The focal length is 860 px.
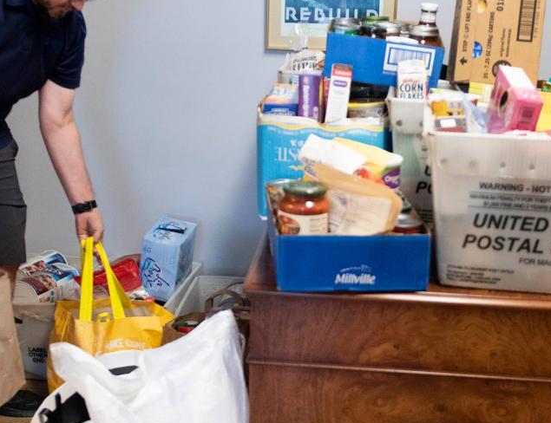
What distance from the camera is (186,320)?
2.40m

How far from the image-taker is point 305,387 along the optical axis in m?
1.48

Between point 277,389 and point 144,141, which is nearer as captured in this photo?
point 277,389

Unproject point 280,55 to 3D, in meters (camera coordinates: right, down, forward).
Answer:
(0.02, -0.53, 2.96)

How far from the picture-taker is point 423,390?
1.46 m

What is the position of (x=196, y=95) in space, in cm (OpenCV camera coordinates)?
(-27, -40, 304)

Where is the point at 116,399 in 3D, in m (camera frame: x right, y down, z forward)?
(-0.27, 0.32, 1.44)

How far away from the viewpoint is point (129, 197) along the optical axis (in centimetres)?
315

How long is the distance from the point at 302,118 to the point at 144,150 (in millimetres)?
1456

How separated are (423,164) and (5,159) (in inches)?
47.3

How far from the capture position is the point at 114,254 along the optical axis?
127 inches

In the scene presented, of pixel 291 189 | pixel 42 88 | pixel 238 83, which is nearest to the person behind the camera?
pixel 291 189

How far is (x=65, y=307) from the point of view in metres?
2.20

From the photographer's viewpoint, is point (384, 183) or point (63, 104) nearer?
point (384, 183)

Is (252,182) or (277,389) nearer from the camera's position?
(277,389)

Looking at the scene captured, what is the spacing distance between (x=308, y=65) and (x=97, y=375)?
0.84 m

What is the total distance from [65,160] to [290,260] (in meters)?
1.13

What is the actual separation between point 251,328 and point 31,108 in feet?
6.45

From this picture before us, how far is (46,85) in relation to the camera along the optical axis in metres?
2.26

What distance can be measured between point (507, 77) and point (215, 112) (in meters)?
1.70

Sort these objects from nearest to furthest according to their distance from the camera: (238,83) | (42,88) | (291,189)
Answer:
(291,189), (42,88), (238,83)

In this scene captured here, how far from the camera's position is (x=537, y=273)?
4.58 feet

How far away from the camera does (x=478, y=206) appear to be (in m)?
1.35
